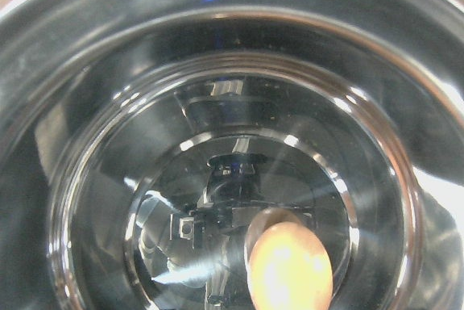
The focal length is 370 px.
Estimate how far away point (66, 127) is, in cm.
18.8
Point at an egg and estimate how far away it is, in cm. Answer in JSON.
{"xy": [288, 275], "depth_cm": 16.4}
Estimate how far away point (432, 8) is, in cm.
14.5
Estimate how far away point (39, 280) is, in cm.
19.1
